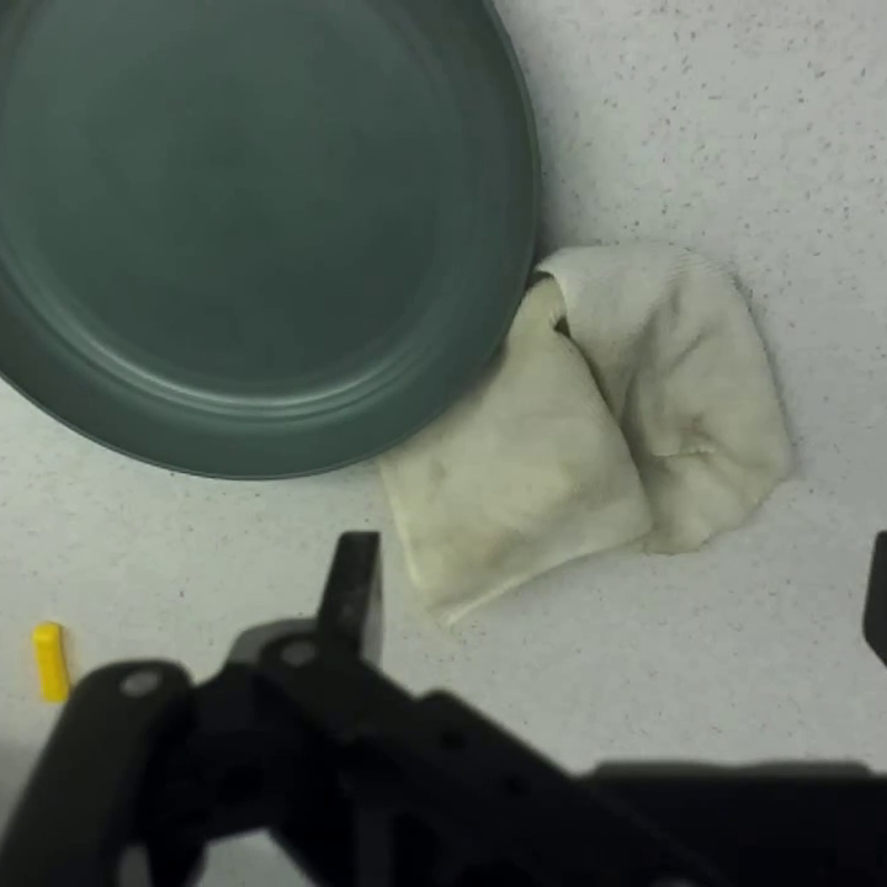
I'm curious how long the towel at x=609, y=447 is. approximately 0.176 m
